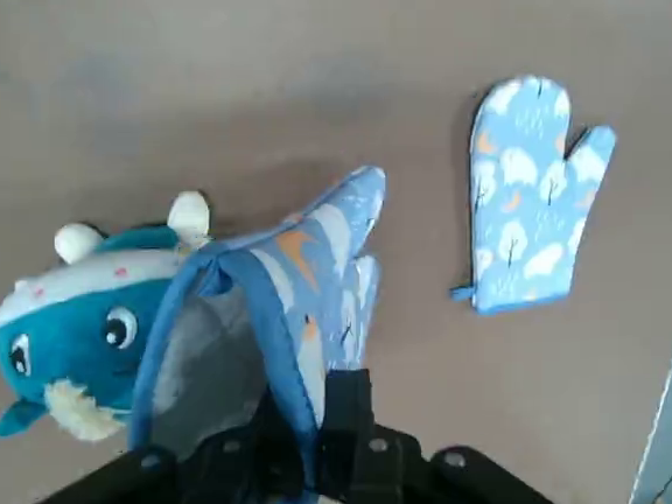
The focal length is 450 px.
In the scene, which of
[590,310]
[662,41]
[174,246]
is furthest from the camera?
[590,310]

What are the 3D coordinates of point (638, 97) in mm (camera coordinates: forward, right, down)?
(481, 333, -170)

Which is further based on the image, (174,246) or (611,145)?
(611,145)

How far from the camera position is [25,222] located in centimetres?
40.4

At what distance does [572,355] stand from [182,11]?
24.24 inches

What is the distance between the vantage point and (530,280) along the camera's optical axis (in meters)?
0.526

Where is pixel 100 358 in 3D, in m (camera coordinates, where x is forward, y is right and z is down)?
(0.271, -0.140, 0.064)

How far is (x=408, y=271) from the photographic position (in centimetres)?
50.5

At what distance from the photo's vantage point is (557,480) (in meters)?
0.715

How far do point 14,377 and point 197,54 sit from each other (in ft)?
0.904

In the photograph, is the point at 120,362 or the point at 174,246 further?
the point at 174,246

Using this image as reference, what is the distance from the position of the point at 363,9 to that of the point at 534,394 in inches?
21.30

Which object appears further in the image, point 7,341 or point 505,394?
point 505,394

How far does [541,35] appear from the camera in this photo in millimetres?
434

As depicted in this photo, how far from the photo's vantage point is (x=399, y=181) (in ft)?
1.516

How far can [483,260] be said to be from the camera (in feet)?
1.649

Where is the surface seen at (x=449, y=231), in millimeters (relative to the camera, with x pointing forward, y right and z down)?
(497, 126, -23)

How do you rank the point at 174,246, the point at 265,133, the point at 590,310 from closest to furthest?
the point at 174,246 → the point at 265,133 → the point at 590,310

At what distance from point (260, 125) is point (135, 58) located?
0.370ft

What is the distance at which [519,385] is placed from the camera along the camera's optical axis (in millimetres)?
613

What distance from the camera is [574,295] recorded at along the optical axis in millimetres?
572

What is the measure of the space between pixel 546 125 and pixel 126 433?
56.3cm

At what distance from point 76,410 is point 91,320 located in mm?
52
